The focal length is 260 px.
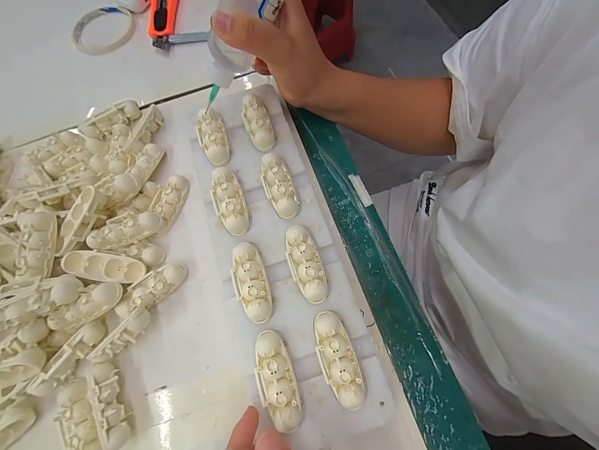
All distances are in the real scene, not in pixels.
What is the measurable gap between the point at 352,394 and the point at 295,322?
6.1cm

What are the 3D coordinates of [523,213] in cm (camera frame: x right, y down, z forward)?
(15.6, -0.8, 17.8)

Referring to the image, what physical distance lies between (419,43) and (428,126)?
143.5 centimetres

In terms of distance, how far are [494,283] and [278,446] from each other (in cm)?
20.9

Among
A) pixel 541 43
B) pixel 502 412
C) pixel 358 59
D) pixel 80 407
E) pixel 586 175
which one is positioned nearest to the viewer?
pixel 586 175

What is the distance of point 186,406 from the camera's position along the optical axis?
0.673 ft

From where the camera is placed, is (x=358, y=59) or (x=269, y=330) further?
(x=358, y=59)

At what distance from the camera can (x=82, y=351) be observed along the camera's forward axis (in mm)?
207

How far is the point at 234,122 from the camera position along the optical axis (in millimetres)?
261

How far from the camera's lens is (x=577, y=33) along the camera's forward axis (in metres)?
0.16

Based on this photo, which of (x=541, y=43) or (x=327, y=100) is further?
(x=327, y=100)

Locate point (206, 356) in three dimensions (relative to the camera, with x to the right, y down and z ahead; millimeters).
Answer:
(-78, 110, 215)

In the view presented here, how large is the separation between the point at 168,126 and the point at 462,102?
316mm

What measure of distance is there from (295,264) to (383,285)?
79mm

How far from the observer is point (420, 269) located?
34.8 centimetres

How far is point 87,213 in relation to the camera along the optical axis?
0.22 meters

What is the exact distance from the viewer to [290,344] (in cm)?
19.6

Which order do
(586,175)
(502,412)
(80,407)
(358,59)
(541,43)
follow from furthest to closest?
(358,59), (502,412), (80,407), (541,43), (586,175)

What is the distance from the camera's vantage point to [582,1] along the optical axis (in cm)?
15.5

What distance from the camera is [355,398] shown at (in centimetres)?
16.9

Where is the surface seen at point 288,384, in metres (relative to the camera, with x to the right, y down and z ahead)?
(-0.008, 0.111, 0.178)

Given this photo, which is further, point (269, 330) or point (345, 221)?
point (345, 221)

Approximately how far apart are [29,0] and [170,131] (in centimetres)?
35.1
